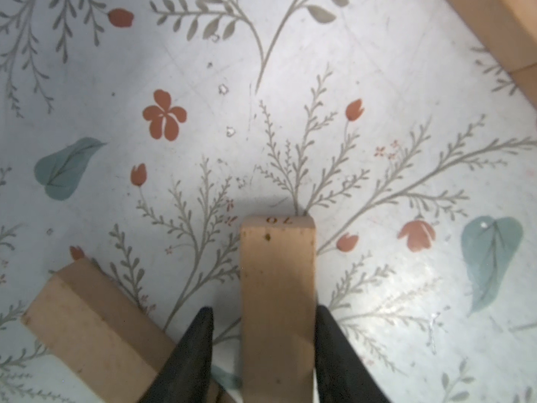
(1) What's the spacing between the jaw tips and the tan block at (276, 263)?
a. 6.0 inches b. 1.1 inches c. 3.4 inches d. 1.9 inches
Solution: b
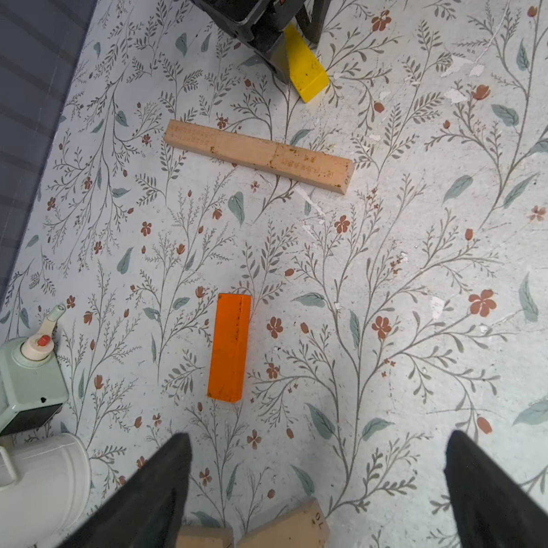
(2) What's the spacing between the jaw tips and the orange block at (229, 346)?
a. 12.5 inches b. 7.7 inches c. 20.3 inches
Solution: b
